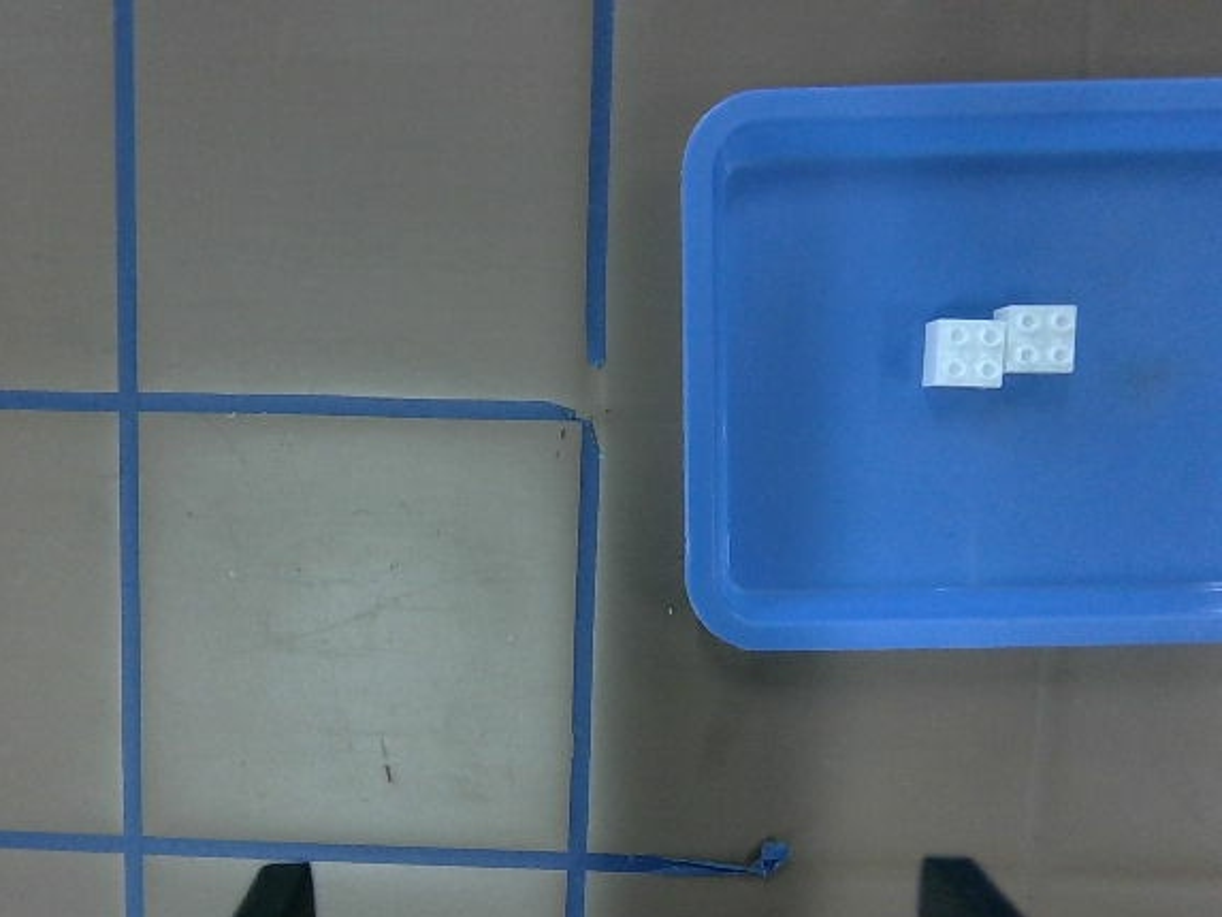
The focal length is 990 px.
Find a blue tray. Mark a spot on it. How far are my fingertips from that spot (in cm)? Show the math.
Where the fingertips would meet: at (621, 869), depth ~ 16.0 cm
Blue tray: at (873, 510), depth ~ 50.4 cm
Ahead = object depth - fingertip depth = 50.4 - 16.0 = 34.4 cm
Right of the fingertips ~ 15.4 cm
Down from the fingertips ~ -5.8 cm
Straight-line distance = sqrt(ahead**2 + right**2 + down**2) = sqrt(34.4**2 + 15.4**2 + (-5.8)**2) = 38.1 cm
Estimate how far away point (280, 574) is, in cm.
51.7
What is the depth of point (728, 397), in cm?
50.0
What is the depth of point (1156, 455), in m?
0.50
